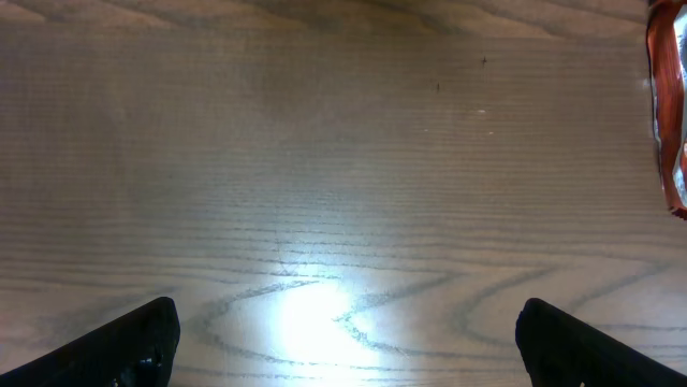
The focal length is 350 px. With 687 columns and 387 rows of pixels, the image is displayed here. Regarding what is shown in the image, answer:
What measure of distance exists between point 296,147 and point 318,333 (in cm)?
14.9

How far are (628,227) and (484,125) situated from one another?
160 mm

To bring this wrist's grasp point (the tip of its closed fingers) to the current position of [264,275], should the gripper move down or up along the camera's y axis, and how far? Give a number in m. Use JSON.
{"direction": "down", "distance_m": 0.028}

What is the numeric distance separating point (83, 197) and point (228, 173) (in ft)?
0.328

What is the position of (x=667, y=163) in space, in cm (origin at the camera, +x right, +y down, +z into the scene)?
(26.3, -2.5, 28.3)

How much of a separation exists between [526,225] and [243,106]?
23.6 centimetres

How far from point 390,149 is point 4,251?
10.98 inches

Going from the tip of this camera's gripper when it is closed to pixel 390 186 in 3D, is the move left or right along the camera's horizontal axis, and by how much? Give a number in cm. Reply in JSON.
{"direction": "right", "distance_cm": 3.3}

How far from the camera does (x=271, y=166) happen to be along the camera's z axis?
249mm

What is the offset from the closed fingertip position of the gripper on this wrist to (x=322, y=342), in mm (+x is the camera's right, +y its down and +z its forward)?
(-19, 86, 187)

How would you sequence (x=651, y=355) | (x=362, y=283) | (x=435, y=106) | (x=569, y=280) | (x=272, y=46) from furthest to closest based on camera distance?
(x=651, y=355), (x=569, y=280), (x=362, y=283), (x=435, y=106), (x=272, y=46)

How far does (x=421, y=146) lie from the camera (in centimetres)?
25.8

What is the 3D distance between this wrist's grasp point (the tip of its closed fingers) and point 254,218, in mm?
174

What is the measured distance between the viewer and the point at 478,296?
0.289 meters

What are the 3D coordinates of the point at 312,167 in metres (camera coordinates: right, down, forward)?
(-0.025, -0.020, 0.253)

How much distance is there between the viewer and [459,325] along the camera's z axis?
0.960ft

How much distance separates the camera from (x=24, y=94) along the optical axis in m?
0.222

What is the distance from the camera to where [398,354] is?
292 mm

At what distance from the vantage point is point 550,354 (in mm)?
80

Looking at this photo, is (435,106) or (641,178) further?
(641,178)

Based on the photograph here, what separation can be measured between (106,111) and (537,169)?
1.029 feet

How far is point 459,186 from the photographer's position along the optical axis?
268 mm

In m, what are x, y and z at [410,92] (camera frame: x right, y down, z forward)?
(0.046, -0.073, 0.249)

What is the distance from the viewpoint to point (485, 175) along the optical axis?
268 millimetres

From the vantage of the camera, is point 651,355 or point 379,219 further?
point 651,355

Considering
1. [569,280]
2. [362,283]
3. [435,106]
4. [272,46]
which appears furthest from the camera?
[569,280]

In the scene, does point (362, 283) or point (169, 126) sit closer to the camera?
point (169, 126)
